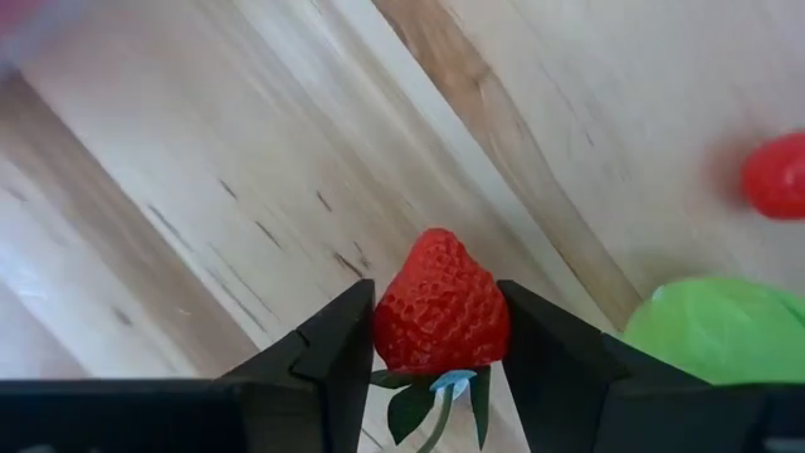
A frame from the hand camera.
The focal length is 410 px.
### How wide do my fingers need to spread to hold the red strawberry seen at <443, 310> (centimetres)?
Just about 2.8 centimetres.

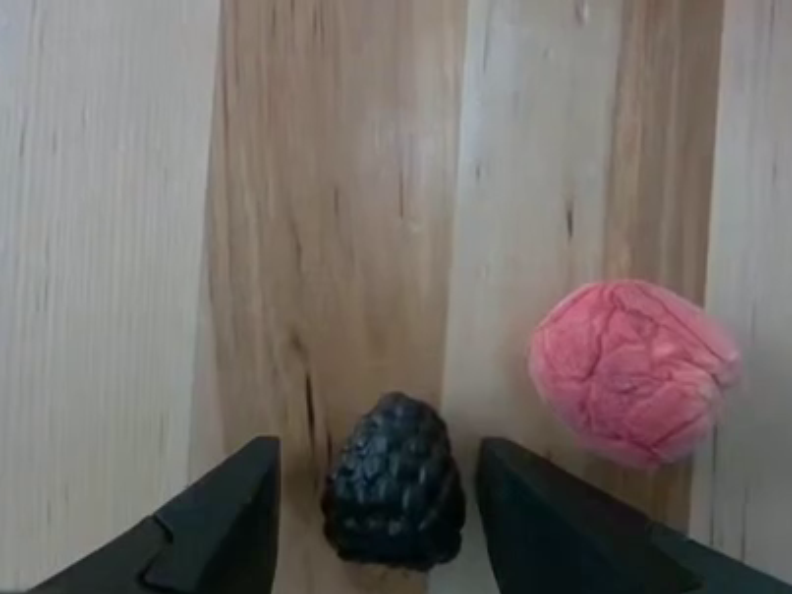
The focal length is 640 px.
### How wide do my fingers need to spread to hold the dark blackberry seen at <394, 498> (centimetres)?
Just about 2.0 centimetres.

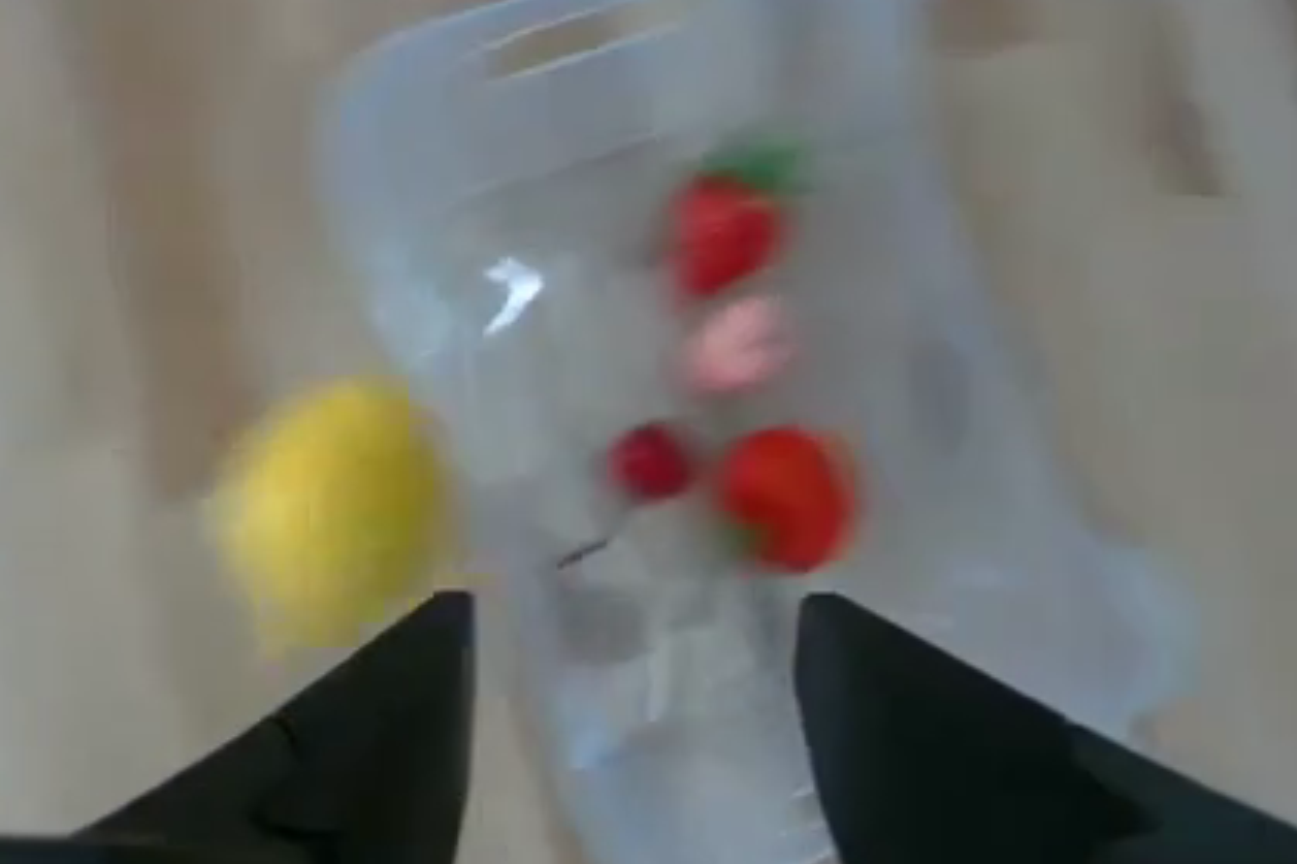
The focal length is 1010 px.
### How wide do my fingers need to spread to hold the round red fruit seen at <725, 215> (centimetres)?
Just about 3.1 centimetres.

